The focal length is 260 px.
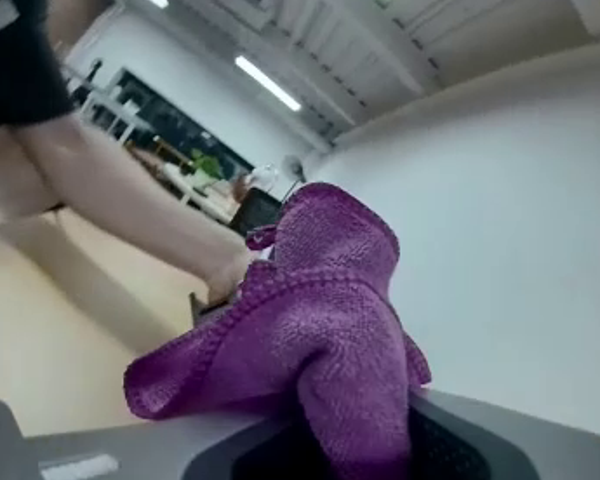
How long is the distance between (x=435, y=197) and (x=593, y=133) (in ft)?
2.617

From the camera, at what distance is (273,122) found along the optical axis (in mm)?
3893

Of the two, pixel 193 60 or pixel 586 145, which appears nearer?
pixel 586 145

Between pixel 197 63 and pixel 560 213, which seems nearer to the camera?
pixel 560 213

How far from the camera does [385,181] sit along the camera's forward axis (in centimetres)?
184.4

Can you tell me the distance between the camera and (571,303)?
0.453m

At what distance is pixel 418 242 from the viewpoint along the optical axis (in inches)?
45.95

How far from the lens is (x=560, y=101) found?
2.606 ft

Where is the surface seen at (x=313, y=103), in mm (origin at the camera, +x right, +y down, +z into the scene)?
(142, -2044, 3787)

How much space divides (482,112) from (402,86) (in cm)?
145.6

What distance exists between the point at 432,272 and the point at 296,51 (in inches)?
134.12

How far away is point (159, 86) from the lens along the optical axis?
3.571 meters

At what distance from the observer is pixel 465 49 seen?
5.240ft

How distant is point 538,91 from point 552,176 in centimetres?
72.1

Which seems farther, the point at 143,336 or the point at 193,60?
the point at 193,60

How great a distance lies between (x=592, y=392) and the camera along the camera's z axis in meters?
0.302

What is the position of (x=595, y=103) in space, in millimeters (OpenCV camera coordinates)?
(1199, -636, 614)
